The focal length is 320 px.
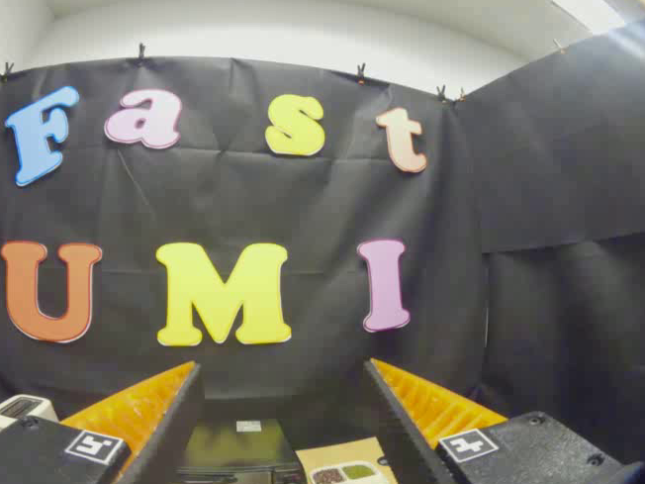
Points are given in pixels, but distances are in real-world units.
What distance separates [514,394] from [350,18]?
1.871m

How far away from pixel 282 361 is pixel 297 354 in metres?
0.045

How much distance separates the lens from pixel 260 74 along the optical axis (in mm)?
927

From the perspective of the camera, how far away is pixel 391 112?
1.059 metres

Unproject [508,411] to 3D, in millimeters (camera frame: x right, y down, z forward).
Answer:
(670, 657, 793)

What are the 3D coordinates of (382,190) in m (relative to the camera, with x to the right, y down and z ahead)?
(0.192, -0.186, 0.988)

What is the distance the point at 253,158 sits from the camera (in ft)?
2.843

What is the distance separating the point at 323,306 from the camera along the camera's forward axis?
33.46 inches

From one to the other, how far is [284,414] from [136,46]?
4.914ft

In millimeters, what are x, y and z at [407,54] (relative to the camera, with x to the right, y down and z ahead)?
(422, -980, 1184)

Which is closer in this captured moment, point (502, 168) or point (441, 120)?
point (502, 168)

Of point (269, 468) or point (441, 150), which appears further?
point (441, 150)

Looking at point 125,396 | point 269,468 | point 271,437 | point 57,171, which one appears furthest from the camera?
point 57,171

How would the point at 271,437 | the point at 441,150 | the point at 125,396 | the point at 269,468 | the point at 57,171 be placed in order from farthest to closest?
the point at 441,150 > the point at 57,171 > the point at 271,437 > the point at 269,468 > the point at 125,396

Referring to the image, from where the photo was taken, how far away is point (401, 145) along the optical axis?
1038mm

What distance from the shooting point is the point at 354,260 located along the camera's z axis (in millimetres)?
907

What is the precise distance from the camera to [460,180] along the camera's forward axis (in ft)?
3.561

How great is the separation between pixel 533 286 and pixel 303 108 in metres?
0.991

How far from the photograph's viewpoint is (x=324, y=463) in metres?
0.618

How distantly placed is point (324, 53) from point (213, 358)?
1.268 metres

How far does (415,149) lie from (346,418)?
1.035 metres

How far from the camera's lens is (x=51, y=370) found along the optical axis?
53.9 cm
